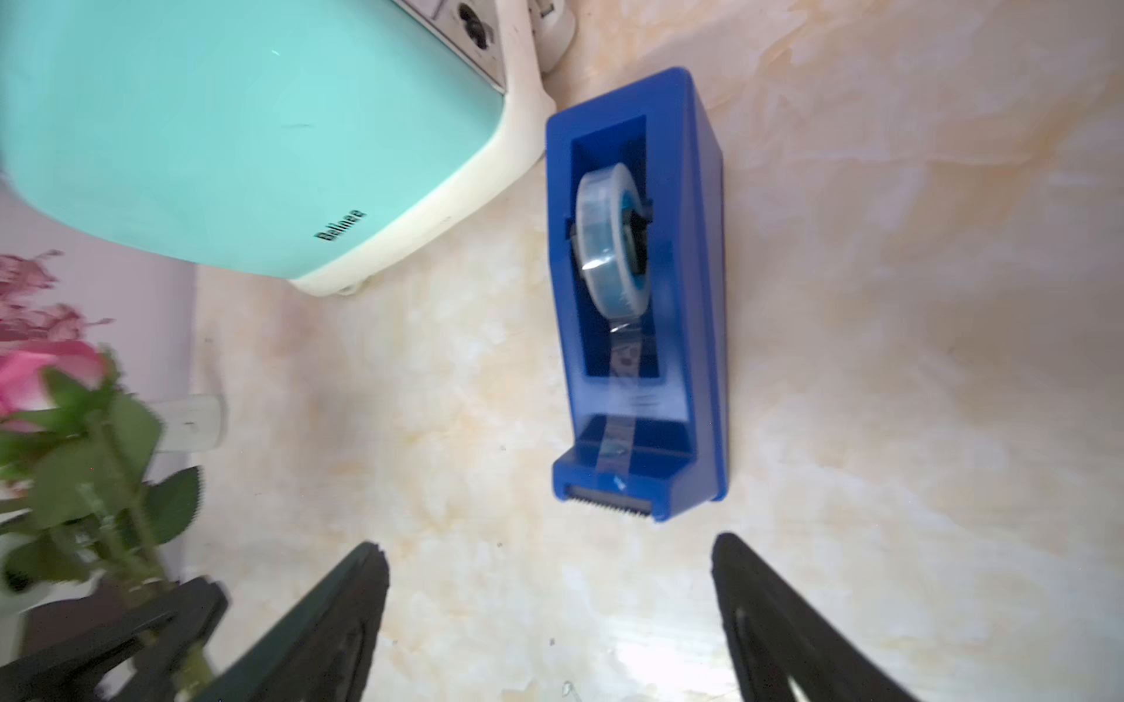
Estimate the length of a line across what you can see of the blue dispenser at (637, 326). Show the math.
Actual span ≈ 14.1 cm
Endpoints: (633, 84), (641, 514)
Span in pixels = √((641 - 633)² + (514 - 84)²) = 430 px
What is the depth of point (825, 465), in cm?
15.9
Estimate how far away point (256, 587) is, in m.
0.405
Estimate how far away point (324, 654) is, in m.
0.073
